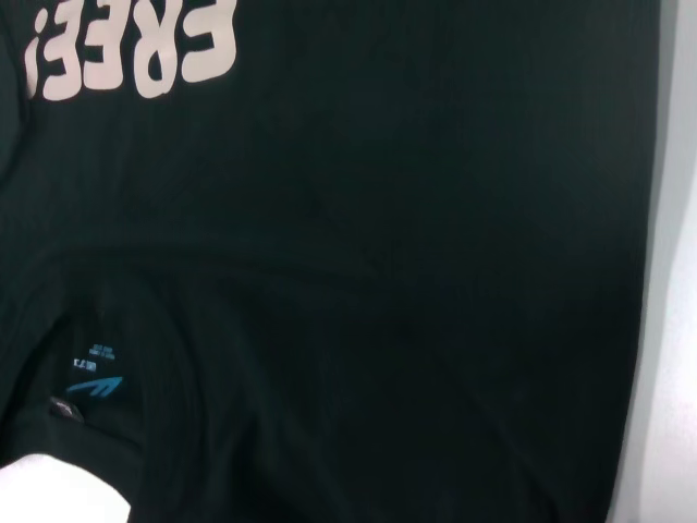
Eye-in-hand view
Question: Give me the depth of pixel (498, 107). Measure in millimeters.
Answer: It's 210mm away.

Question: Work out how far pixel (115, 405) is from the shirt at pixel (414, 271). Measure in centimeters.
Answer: About 17.1cm apart.

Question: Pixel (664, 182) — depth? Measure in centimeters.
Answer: Around 18.2cm.

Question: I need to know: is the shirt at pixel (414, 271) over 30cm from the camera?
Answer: no

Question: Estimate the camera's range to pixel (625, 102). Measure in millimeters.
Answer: It's about 188mm away.

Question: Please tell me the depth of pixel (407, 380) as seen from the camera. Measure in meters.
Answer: Approximately 0.224m.

